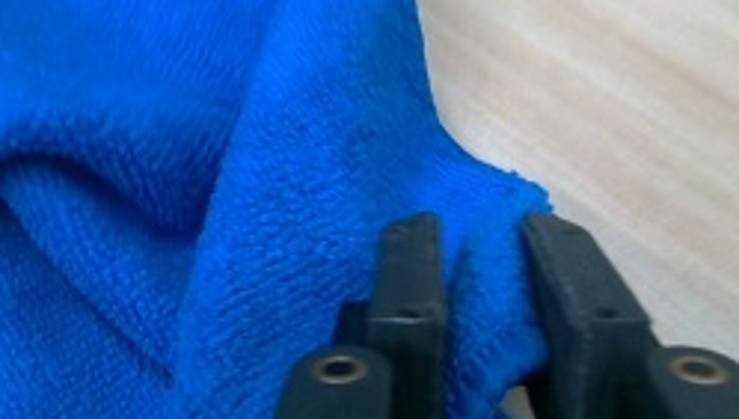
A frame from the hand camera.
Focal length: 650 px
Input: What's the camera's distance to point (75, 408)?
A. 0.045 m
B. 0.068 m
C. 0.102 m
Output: C
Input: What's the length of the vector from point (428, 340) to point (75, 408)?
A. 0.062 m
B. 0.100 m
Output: A
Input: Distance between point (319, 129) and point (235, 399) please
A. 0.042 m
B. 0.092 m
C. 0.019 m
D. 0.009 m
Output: A
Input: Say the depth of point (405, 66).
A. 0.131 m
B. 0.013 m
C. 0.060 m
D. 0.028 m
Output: A
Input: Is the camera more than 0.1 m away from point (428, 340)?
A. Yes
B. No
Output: B
